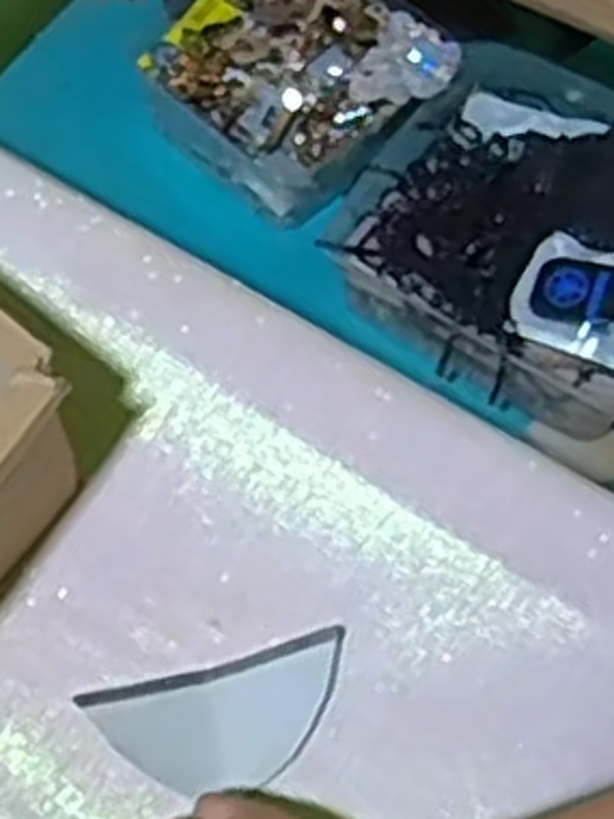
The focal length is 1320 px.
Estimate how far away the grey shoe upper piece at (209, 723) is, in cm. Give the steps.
Edge pixels: (73, 703), (344, 629)
Real size ≈ 11.7 cm
Apparent size = √((344 - 73)² + (703 - 629)²) = 281 px
Distance = focal length · real size / apparent size = 1320 · 11.7 / 281 = 55.0 cm
